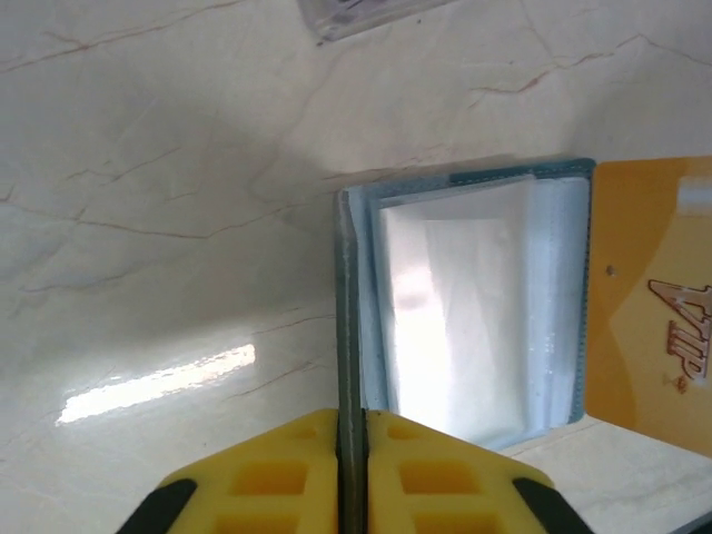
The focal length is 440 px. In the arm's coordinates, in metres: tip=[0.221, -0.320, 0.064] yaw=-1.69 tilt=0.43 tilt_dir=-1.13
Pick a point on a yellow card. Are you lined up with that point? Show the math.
Yellow card: pixel (652, 300)
Going straight down, the gripper lands at: (297, 350)
Offset right in the picture ≈ 0.098 m
Offset up in the picture ≈ 0.016 m
Picture right, in the arm's axes = (cos(yaw), sin(yaw)) = (cos(-1.69), sin(-1.69)) = (-0.119, -0.993)
Picture up, in the arm's axes = (-sin(yaw), cos(yaw)) = (0.993, -0.119)
Move = offset right × picture right + offset up × picture up = 0.098 × (-0.119, -0.993) + 0.016 × (0.993, -0.119) = (0.004, -0.099) m
New position = tip + move = (0.221, -0.320) + (0.004, -0.099) = (0.225, -0.419) m
Length of the move = √(0.004² + (-0.099)²) = 0.099 m
Lined up (within 0.02 m)? 0.099 ≥ 0.02, so no
